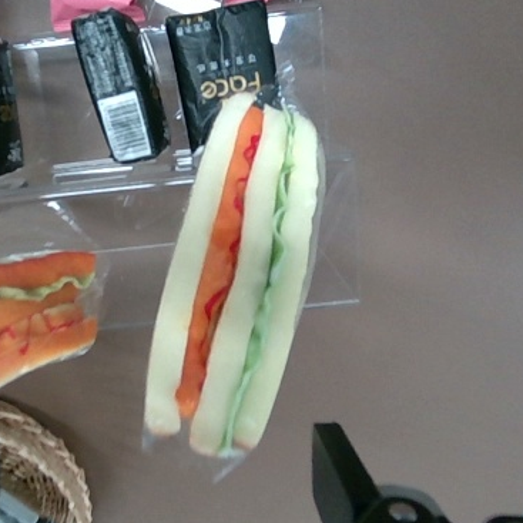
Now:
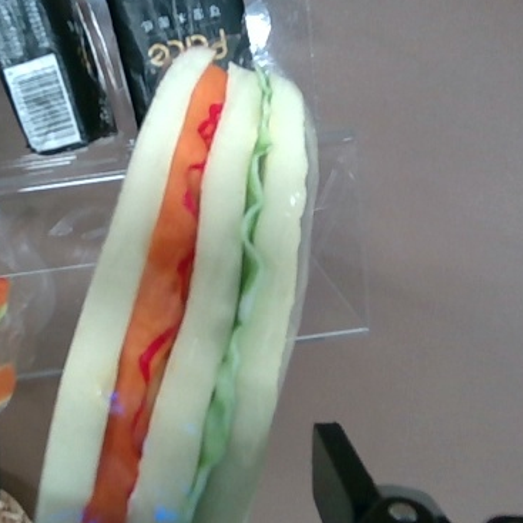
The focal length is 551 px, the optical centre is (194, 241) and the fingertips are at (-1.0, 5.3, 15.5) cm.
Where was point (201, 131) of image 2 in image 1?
[245, 154]
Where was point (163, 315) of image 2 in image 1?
[220, 278]
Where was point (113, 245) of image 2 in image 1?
[187, 232]
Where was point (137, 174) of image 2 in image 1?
[202, 183]
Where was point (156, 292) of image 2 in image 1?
[216, 263]
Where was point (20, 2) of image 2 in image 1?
[112, 52]
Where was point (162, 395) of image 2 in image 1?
[220, 328]
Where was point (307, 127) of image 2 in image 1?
[318, 153]
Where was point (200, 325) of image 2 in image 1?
[244, 285]
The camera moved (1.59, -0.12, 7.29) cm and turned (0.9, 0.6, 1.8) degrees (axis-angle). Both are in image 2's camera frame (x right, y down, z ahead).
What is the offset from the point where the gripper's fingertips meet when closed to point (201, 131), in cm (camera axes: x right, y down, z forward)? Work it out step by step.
In image 1: (245, 154)
Lens distortion: small
Corrected for the turn = (245, 154) rotated by (-0.9, -0.6, -1.8) degrees = (236, 161)
Shift in x = 236 - 201 = 35 px
Pixels from centre = 236 - 194 = 42 px
Depth = (focal length × move right - pixels from centre × move ahead) / shift = (551 × 1.59 - 42 × 7.29) / 35 = (876.09 - 306.18) / 35 = 569.91 / 35 = 16.3 cm
Right of the camera = (x - centre x) × depth / focal length = (201 - 194) × 16.3 / 551 = 0.2 cm
Down from the camera = (y - centre y) × depth / focal length = (131 - 241) × 16.3 / 551 = -3.3 cm
Offset = (right, down, depth) - fingertips = (0.2, -3.3, 16.3) - (-1.0, 5.3, 15.5) = (1.2, -8.6, 0.8) cm
If I closed now, would that point be between the fingertips? no
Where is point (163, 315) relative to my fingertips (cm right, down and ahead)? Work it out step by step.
In image 1: (220, 278)
Lens distortion: small
Corrected for the turn = (220, 278) rotated by (-0.9, -0.6, -1.8) degrees = (216, 286)
Shift in x = 216 - 163 = 53 px
Pixels from centre = 216 - 194 = 22 px
Depth = (focal length × move right - pixels from centre × move ahead) / shift = (551 × 1.59 - 22 × 7.29) / 53 = (876.09 - 160.38) / 53 = 715.71 / 53 = 13.5 cm
Right of the camera = (x - centre x) × depth / focal length = (163 - 194) × 13.5 / 551 = -0.8 cm
Down from the camera = (y - centre y) × depth / focal length = (315 - 241) × 13.5 / 551 = 1.8 cm
Offset = (right, down, depth) - fingertips = (-0.8, 1.8, 13.5) - (-1.0, 5.3, 15.5) = (0.2, -3.5, -2.0) cm
If I closed now, would that point be between the fingertips? no
